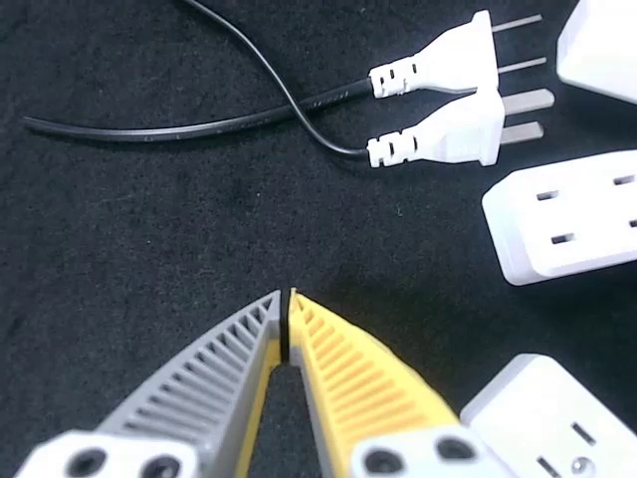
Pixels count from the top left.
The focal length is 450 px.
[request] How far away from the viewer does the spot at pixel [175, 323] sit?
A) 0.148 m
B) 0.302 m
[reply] A
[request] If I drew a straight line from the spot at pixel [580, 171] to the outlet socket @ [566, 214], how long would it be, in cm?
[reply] 1.2 cm
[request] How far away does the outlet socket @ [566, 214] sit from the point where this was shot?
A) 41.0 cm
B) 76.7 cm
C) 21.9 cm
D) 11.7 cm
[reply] D
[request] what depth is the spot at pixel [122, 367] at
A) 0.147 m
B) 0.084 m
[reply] A
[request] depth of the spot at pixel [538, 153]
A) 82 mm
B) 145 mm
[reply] B
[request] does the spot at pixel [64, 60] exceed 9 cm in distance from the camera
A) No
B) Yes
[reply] B
